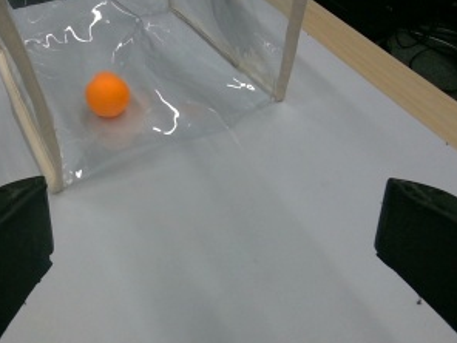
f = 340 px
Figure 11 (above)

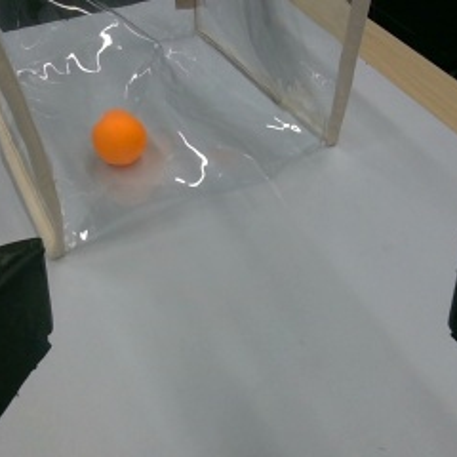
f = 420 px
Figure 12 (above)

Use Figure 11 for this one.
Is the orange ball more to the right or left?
left
